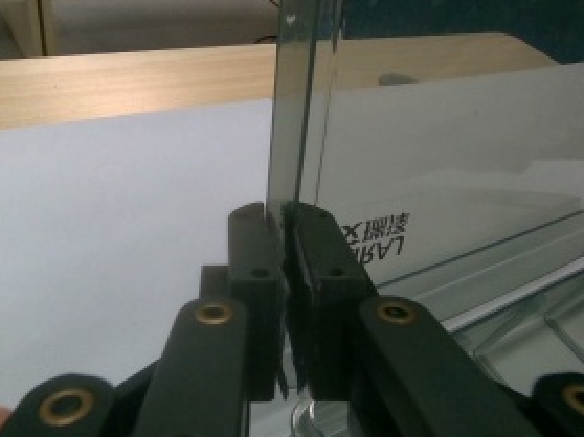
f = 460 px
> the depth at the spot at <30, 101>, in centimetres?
25.1 cm.
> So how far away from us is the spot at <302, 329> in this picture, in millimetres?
81 mm.
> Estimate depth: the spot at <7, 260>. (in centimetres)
15.7 cm.
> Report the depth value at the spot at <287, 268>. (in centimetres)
9.0 cm.
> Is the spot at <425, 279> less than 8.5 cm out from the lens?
No.
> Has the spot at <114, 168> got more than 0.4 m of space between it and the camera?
No.
